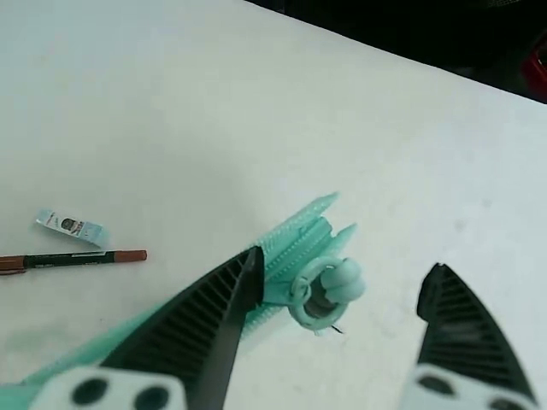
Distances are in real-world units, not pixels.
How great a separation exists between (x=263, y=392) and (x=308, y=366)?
0.126ft

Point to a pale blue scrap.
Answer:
(73, 227)

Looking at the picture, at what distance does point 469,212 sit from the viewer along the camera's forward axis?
31.7cm

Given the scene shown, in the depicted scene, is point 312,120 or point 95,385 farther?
point 312,120

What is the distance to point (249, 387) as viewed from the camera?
0.961ft

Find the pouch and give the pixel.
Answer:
(294, 235)

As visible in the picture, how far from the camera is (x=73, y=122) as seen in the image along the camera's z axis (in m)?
0.324

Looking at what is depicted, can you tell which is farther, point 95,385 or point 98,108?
point 98,108

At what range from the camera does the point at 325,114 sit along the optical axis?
33.0 cm

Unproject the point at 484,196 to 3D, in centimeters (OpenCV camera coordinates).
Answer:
(16.6, -0.7, 31.9)

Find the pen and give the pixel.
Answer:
[81,259]

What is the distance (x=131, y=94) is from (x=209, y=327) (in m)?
0.286

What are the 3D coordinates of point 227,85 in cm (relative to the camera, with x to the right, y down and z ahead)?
(-4.7, -10.3, 33.2)

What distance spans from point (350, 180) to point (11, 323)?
0.285 metres

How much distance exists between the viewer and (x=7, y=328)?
0.289 m

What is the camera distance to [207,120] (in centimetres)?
32.7

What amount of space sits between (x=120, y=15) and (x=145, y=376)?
1.157 ft

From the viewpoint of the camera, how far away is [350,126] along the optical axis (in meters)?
0.329

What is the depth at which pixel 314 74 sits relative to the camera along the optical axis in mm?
336
